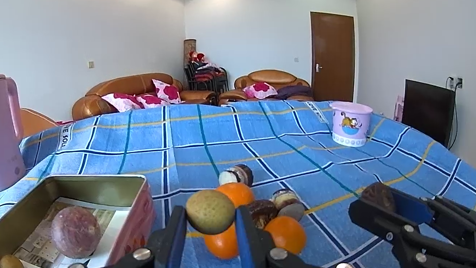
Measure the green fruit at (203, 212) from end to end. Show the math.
Real size: about 2.6 cm
Opposite edges: (186, 212), (234, 212)
Apparent size = 234 - 186 = 48 px
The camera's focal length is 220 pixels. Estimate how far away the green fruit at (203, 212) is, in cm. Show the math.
Distance = focal length * real size / apparent size = 220 * 2.6 / 48 = 11.9 cm
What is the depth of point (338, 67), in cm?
347.2
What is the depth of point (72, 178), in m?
0.235
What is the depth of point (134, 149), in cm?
41.0
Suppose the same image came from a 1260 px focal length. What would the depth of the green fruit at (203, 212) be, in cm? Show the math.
Distance = focal length * real size / apparent size = 1260 * 2.6 / 48 = 68.2 cm
